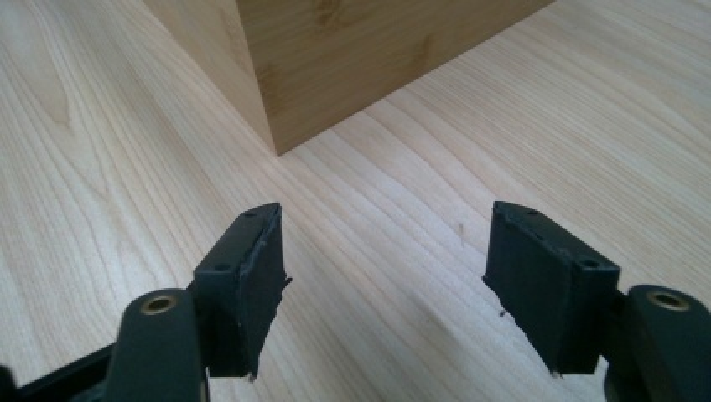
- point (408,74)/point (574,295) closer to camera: Point (574,295)
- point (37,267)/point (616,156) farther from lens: Point (616,156)
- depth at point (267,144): 16.3 centimeters
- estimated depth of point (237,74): 14.0 centimeters
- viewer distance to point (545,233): 7.8 centimeters
